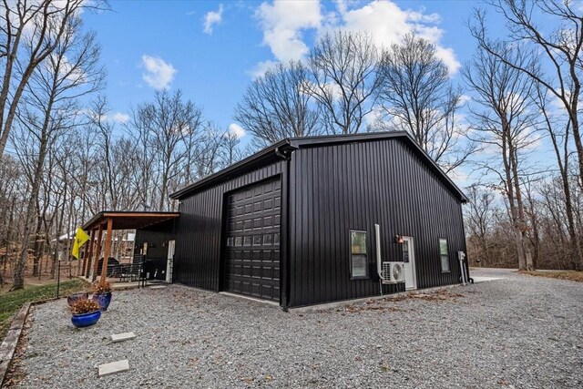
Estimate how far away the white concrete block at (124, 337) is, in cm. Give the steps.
Edges: (110, 339), (135, 335)
True size ≈ 40.5 cm
Size in the image = √((135 − 110)² + (339 − 335)²) = 25 px
Focal length ≈ 290 px
Depth = focal length × true size ÷ size in the image = 290 × 40.5 ÷ 25 = 469.8 cm
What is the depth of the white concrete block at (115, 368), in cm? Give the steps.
Edges: (97, 371), (129, 364)
True size ≈ 38.1 cm
Size in the image = √((129 − 97)² + (371 − 364)²) = 33 px
Depth = focal length × true size ÷ size in the image = 290 × 38.1 ÷ 33 = 334.8 cm
